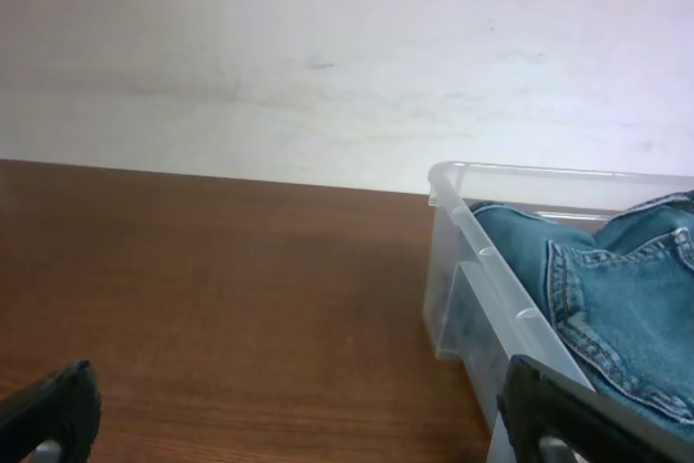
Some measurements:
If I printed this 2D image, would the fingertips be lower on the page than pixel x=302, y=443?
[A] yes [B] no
B
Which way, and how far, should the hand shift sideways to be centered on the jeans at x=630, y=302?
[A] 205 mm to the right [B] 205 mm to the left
A
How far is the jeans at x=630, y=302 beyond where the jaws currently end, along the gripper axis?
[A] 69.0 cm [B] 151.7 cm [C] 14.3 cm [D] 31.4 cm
C
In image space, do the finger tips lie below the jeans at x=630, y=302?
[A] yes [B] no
A
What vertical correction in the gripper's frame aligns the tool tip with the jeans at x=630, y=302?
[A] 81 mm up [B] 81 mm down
B
